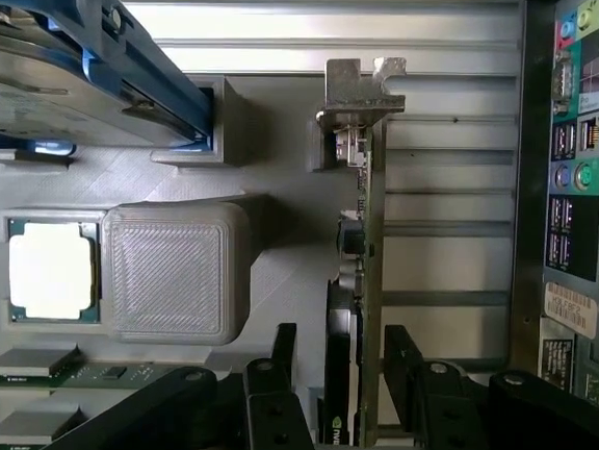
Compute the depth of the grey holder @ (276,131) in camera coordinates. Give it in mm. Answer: 218 millimeters
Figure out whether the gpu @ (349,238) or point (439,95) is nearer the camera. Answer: The gpu @ (349,238)
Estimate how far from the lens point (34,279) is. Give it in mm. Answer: 211 millimeters
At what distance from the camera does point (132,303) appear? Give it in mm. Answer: 81 millimeters
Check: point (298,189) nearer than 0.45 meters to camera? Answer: Yes
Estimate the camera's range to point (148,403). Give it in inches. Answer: 3.4 inches
